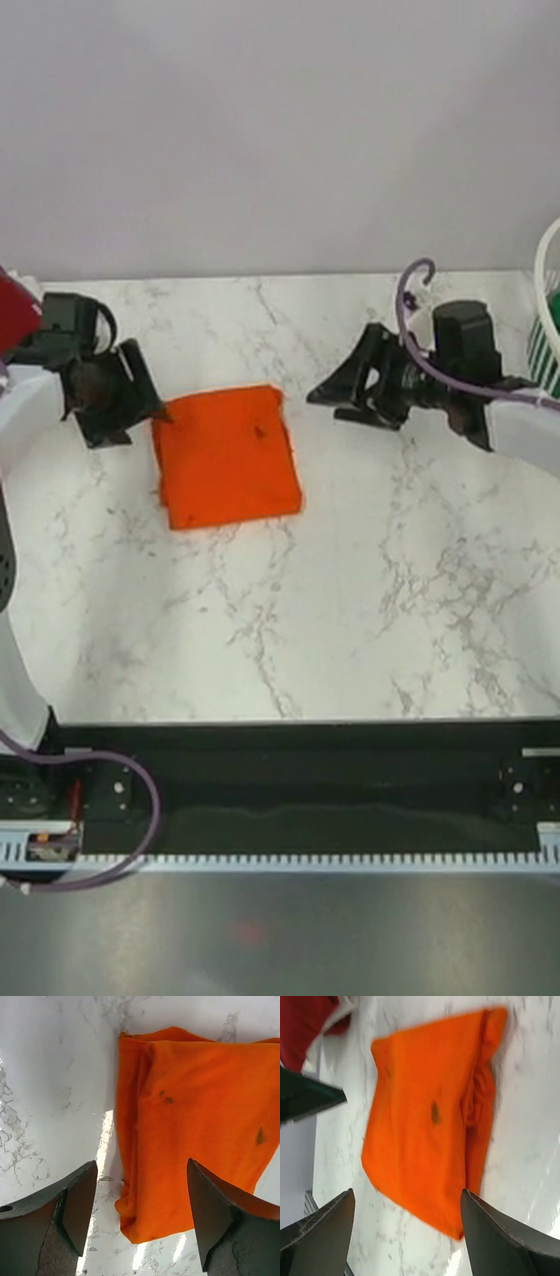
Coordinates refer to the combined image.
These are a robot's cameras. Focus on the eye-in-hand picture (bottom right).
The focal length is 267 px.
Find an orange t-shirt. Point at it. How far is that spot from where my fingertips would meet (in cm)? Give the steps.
Where the fingertips would meet: at (406, 1197), depth ~ 14.9 cm
Orange t-shirt: at (425, 1118), depth ~ 25.9 cm
Forward = object depth - fingertip depth = 25.9 - 14.9 = 11.0 cm
Right of the fingertips ~ 1.7 cm
Down from the fingertips ~ -6.1 cm
Distance = sqrt(forward**2 + right**2 + down**2) = sqrt(11.0**2 + 1.7**2 + (-6.1)**2) = 12.7 cm
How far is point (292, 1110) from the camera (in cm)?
29.2
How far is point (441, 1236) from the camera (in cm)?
30.2
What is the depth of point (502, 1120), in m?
0.227
